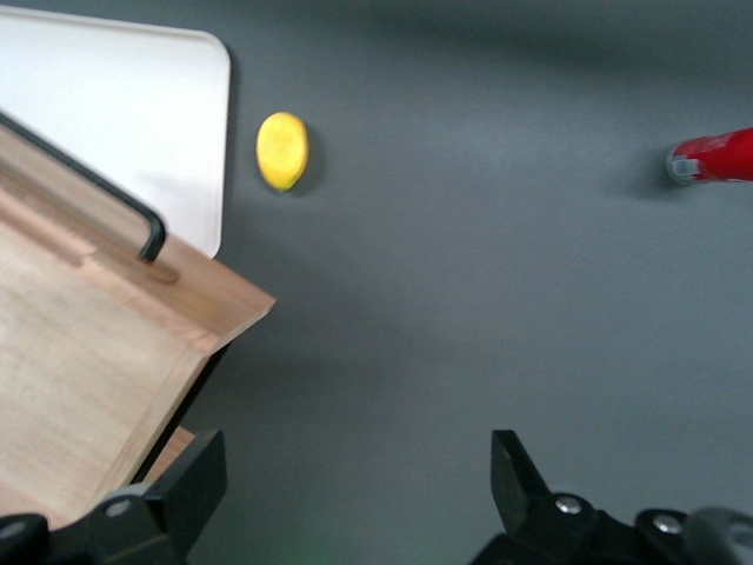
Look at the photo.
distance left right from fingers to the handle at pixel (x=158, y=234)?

left: 142 mm

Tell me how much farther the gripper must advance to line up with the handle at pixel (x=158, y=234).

157 mm

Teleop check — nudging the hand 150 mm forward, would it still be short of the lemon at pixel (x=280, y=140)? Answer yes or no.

yes

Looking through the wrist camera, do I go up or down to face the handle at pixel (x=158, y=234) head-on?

up

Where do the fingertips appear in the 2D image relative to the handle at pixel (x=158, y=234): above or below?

below

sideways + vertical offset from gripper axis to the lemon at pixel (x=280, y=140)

left: 105 mm and up: 165 mm

